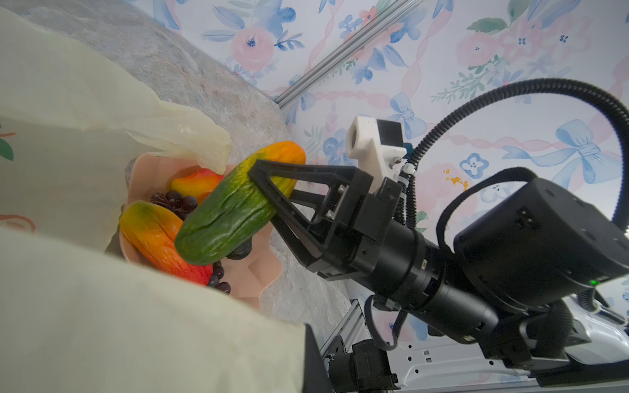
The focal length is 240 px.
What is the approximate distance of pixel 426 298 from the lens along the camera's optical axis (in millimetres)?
172

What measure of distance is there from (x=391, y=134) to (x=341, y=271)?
5.10 inches

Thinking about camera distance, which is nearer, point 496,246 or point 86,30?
point 496,246

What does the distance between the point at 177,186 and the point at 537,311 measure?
14.98 inches

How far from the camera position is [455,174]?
2.251 feet

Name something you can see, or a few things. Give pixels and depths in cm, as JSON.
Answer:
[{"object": "big mango", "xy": [159, 240], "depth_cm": 21.4}]

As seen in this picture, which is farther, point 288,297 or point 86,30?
point 288,297

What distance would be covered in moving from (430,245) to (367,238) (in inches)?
2.69

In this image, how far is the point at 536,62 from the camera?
61.8 cm

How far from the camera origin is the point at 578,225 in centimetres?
13.1

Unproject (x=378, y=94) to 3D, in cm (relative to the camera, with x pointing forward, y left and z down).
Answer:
(78.3, -20.6, -30.7)

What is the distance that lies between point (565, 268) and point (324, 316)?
20.89 inches

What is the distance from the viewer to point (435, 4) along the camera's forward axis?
71.7cm

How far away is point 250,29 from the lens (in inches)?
24.25

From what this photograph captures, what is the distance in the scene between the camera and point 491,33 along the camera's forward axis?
0.661m

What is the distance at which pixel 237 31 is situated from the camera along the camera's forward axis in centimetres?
60.5

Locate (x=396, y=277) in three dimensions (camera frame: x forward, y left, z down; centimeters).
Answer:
(17.1, -5.8, 5.4)

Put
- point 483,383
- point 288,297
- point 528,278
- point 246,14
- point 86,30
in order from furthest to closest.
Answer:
point 483,383 > point 246,14 > point 288,297 > point 86,30 > point 528,278
